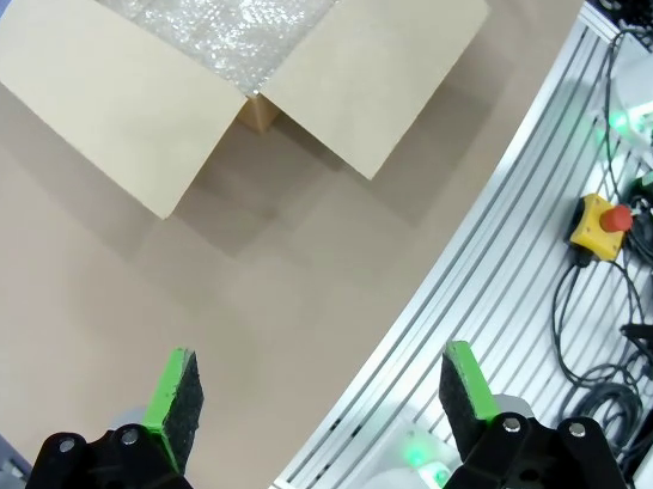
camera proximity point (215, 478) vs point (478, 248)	point (215, 478)
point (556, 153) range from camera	624 millimetres
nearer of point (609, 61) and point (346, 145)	point (346, 145)
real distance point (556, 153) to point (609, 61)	252 millimetres
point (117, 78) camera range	344 millimetres
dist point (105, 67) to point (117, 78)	19 millimetres
